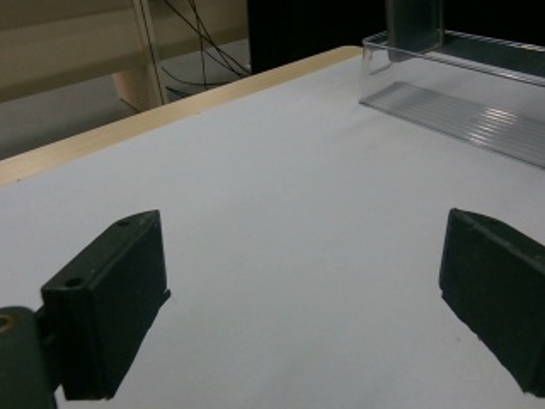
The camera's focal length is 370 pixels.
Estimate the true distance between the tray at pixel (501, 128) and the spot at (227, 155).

0.290 m

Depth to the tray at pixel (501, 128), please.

0.388 m

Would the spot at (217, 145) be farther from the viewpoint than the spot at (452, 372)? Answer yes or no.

yes

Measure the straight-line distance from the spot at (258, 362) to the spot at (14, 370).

0.171 m

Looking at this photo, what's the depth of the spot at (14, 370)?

0.049 m

